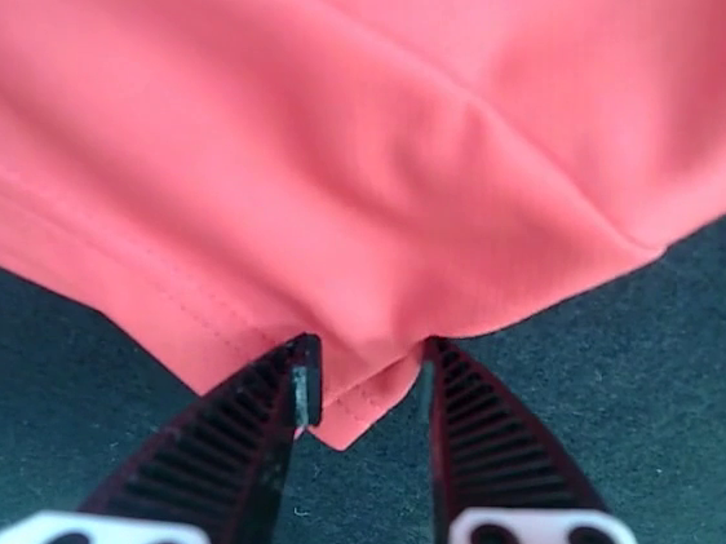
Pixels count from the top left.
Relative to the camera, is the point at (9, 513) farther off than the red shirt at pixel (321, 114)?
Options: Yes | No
Yes
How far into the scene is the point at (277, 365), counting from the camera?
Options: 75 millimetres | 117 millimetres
117 millimetres
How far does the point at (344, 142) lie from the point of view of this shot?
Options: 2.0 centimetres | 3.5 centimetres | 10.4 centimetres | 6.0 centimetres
10.4 centimetres
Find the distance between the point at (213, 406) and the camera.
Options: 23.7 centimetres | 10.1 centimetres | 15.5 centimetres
10.1 centimetres
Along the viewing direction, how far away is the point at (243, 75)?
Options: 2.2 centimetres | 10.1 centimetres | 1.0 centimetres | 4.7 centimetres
10.1 centimetres
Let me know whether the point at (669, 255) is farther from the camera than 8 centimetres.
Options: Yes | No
Yes
